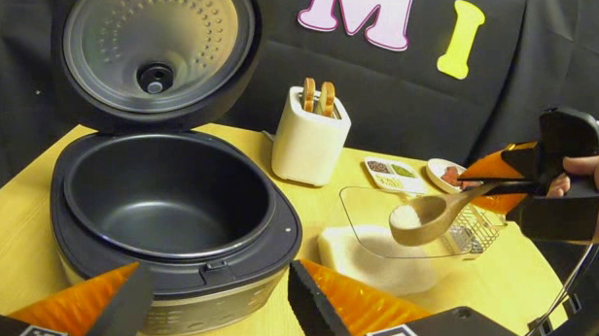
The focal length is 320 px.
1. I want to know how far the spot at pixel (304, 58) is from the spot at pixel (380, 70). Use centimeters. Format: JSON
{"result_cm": 24.1}
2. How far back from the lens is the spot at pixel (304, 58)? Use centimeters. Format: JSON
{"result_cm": 79.1}
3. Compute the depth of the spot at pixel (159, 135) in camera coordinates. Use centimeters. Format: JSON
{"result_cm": 33.6}
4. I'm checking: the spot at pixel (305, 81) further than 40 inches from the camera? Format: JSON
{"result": false}
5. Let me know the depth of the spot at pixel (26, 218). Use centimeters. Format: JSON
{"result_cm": 30.4}
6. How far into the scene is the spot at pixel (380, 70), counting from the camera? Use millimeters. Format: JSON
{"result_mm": 864}
